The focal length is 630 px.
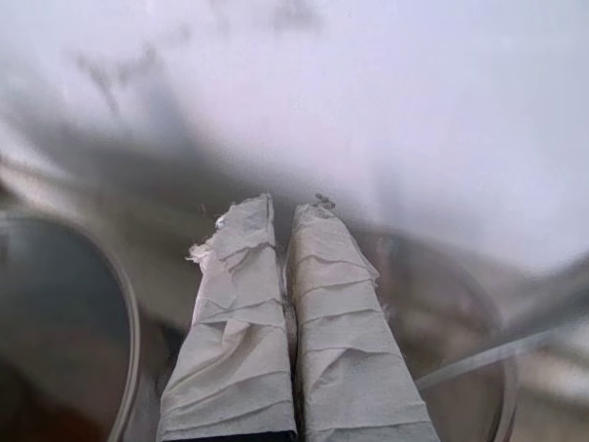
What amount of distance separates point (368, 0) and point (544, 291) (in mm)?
160

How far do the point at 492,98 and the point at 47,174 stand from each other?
15.66 inches

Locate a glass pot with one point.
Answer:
(465, 438)

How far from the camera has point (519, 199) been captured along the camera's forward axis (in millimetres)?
289

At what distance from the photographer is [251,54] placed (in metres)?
0.30

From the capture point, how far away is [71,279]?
0.39 meters

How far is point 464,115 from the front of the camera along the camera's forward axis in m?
0.27

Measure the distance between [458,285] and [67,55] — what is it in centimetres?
26.2

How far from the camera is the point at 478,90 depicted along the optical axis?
256 mm

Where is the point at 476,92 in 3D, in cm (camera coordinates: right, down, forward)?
(6.8, -4.9, 25.7)

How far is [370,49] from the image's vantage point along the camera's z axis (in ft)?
0.86

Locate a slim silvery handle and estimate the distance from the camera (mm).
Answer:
[504,346], 304 mm

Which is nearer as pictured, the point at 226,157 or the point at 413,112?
the point at 413,112

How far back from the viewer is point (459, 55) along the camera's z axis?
24.8cm

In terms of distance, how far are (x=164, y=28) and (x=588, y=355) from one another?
277 millimetres

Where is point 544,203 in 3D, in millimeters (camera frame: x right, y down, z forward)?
(104, -7, 284)

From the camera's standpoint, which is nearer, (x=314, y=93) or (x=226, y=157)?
(x=314, y=93)

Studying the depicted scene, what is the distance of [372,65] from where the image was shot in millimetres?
270
